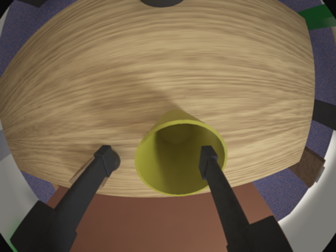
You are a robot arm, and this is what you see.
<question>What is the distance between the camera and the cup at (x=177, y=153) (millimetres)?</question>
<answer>Somewhere near 192 mm.</answer>
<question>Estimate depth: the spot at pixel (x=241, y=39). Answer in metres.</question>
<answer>It's roughly 0.158 m from the lens.</answer>
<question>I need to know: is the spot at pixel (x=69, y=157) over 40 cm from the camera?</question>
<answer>No.</answer>
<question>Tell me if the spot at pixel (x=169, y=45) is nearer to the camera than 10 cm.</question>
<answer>No.</answer>
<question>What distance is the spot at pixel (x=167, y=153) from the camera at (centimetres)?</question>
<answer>Looks like 18.9 cm.</answer>
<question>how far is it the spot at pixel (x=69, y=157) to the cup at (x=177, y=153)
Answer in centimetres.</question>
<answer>Roughly 27.6 cm in a straight line.</answer>
